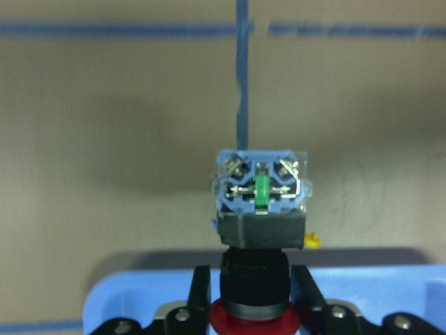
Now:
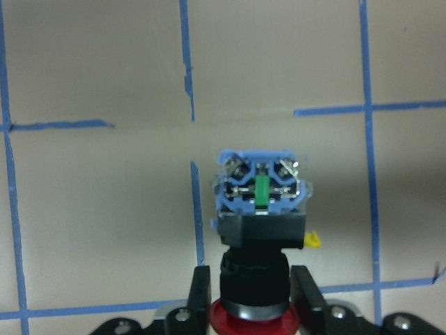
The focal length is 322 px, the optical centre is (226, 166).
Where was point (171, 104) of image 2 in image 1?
out of view
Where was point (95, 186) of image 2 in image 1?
out of view
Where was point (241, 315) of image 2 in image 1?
moved
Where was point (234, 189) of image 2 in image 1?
moved
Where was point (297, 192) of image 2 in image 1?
moved
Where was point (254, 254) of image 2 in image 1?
moved
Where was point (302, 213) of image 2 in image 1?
moved
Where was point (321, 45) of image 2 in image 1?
out of view
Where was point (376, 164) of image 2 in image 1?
out of view
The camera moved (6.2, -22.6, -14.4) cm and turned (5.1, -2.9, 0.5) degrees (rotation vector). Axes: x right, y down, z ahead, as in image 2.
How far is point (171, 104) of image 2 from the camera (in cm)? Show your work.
Match in image 1: out of view, so can't triangulate
Depth ≈ 44.0 cm
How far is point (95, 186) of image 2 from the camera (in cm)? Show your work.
Match in image 1: out of view, so can't triangulate
Depth ≈ 43.7 cm
